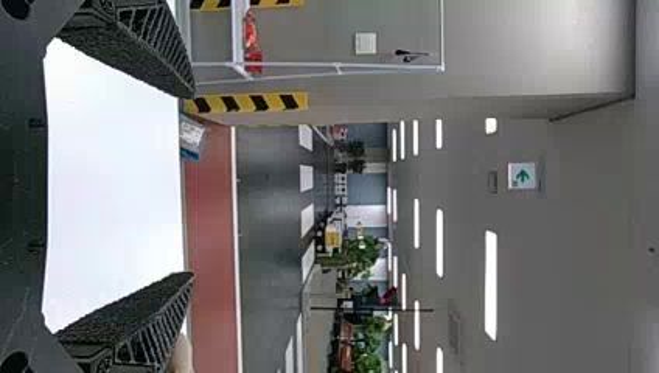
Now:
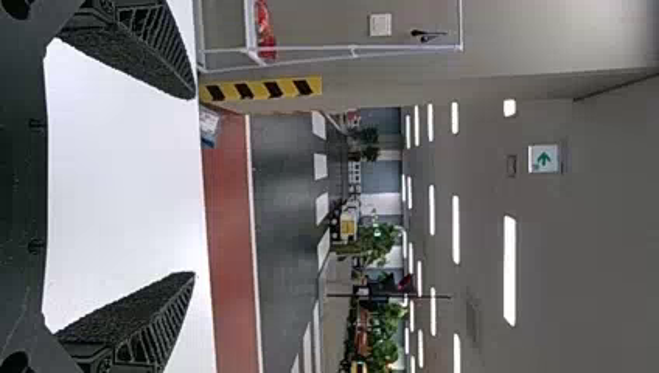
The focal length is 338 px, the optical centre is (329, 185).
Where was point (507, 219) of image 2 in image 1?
[488, 234]
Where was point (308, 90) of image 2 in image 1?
[294, 105]
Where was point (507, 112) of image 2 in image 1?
[488, 130]
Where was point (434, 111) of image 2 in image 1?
[419, 126]
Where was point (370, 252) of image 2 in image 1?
[355, 265]
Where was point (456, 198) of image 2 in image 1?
[440, 211]
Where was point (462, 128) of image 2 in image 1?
[445, 144]
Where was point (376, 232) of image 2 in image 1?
[361, 244]
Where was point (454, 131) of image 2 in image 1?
[438, 146]
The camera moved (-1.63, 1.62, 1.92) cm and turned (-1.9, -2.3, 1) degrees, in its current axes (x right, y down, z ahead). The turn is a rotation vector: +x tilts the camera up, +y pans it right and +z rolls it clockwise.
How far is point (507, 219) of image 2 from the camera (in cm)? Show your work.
Same point in image 1: (488, 234)
Lens distortion: small
With the camera's turn undone = (488, 234) rotated by (1.9, 2.3, -1) degrees = (505, 221)
Parallax in x = 505 − 507 = -2 px, too small to triangulate
Depth by eye ≈ 391.8 cm
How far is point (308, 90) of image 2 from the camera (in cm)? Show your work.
Same point in image 1: (294, 105)
Lens distortion: small
With the camera's turn undone = (294, 105) rotated by (1.9, 2.3, -1) degrees = (306, 94)
Parallax in y = 94 − 90 = 4 px, too small to triangulate
Depth by eye ≈ 207.3 cm
